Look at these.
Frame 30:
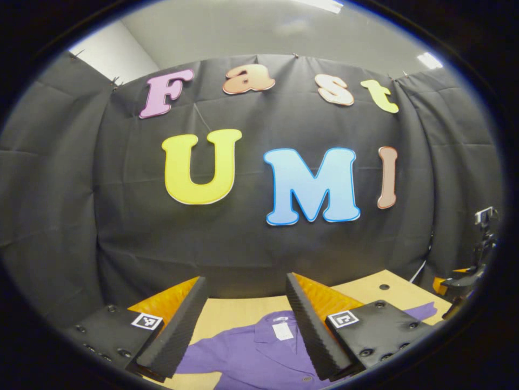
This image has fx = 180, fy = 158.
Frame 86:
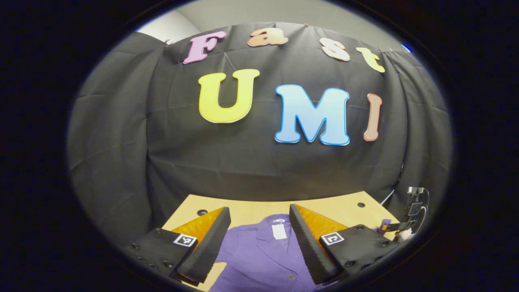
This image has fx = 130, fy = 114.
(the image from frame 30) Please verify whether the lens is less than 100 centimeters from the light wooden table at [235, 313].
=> yep
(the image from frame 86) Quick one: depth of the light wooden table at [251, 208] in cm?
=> 60.4 centimeters
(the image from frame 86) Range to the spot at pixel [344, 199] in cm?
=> 63.1 centimeters
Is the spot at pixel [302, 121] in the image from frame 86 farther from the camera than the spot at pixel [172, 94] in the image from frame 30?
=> nope
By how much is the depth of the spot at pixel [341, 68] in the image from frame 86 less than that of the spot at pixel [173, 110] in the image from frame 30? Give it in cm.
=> 19.1 centimeters
